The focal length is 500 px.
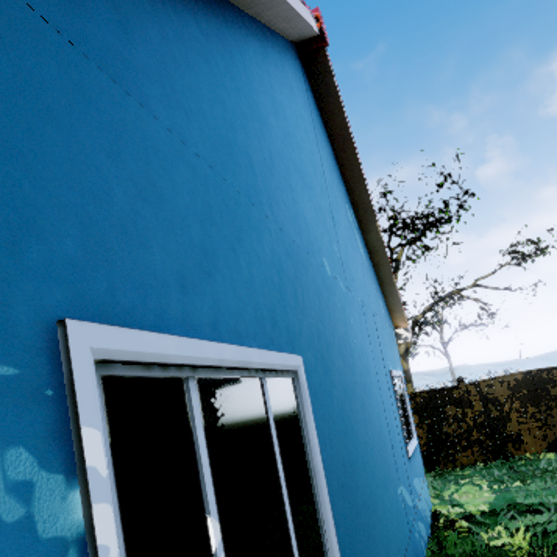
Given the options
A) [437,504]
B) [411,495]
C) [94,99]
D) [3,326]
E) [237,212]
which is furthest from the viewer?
[437,504]

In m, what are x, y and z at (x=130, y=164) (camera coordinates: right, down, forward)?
(-0.50, -0.37, 1.80)

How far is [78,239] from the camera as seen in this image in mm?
1414

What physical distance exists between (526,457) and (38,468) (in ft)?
47.8

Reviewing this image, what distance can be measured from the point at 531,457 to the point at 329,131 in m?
10.8

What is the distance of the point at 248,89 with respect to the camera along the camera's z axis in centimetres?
363

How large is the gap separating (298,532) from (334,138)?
589 cm

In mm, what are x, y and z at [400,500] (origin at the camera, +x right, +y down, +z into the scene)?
(1469, 2672, 5620)

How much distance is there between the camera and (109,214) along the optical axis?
62.7 inches

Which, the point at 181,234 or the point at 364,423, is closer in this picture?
the point at 181,234

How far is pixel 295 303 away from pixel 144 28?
177 cm

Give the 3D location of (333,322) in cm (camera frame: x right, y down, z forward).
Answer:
(49, 41, 442)

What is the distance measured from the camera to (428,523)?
793 cm

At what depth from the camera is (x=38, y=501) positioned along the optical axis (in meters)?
1.02

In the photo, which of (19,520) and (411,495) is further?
(411,495)

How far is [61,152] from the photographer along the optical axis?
4.80 ft

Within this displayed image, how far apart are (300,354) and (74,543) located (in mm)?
2186

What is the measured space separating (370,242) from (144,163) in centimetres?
709

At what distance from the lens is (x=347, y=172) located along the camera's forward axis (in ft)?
25.2

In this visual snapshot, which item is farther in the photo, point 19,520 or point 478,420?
point 478,420

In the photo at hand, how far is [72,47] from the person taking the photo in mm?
1676

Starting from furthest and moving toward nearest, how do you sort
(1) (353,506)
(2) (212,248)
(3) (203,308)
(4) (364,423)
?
1. (4) (364,423)
2. (1) (353,506)
3. (2) (212,248)
4. (3) (203,308)

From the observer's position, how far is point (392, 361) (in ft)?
27.7
